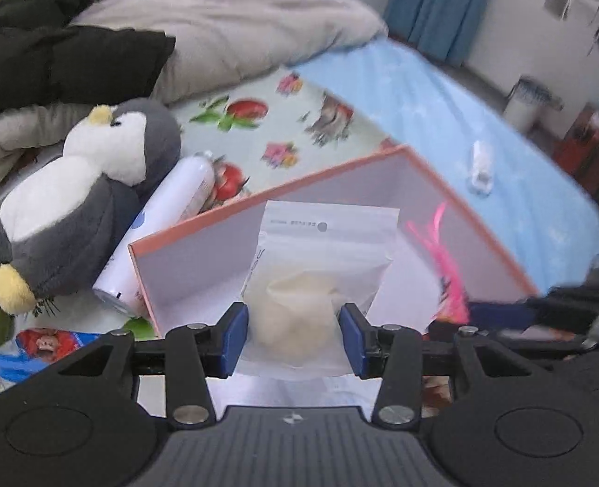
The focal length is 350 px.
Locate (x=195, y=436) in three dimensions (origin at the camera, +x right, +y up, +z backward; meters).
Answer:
(-0.018, -0.034, -0.053)

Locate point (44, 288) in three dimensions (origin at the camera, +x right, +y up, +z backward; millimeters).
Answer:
(-228, -43, -251)

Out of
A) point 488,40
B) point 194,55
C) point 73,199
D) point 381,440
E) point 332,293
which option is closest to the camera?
point 381,440

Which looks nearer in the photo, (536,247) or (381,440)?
(381,440)

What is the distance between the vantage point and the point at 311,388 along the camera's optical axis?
316 mm

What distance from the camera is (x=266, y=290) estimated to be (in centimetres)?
14.8

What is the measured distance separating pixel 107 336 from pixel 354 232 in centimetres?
11.4

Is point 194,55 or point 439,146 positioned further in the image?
point 439,146

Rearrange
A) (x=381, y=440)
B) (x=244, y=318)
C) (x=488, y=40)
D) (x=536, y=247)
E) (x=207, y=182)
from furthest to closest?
(x=488, y=40), (x=536, y=247), (x=207, y=182), (x=244, y=318), (x=381, y=440)

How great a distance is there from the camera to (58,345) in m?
0.301

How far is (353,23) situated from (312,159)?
46.8 cm

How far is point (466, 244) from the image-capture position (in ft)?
1.121

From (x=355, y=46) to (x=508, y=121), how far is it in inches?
58.72

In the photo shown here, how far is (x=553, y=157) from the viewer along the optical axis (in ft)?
4.731

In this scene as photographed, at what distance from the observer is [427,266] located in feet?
1.346

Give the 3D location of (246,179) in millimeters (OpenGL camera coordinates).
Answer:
(-71, 86, -462)

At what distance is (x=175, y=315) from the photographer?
0.337 m

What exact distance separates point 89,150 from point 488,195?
1.842 ft

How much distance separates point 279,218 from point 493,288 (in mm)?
277

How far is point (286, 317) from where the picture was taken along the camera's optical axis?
0.142 metres

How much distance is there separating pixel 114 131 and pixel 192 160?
0.105m

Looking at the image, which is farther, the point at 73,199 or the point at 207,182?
the point at 207,182

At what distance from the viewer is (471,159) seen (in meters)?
0.548
